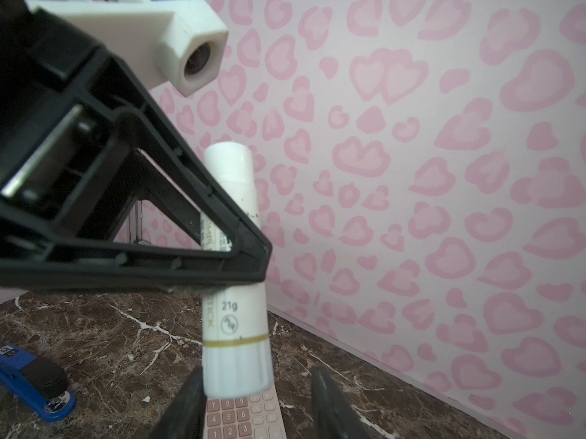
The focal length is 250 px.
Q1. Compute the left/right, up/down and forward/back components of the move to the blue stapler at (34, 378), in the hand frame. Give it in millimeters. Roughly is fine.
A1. 299 millimeters left, 239 millimeters down, 147 millimeters forward

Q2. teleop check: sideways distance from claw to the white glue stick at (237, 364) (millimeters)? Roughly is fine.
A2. 6 millimeters left

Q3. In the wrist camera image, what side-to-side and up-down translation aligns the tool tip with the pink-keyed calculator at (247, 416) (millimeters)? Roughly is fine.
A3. 14 millimeters left, 319 millimeters down

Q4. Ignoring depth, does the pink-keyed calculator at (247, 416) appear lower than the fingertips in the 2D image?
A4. yes

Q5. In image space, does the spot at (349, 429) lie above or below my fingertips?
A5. below

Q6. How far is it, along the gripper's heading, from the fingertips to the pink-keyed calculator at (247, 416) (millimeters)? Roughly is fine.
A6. about 141 millimeters

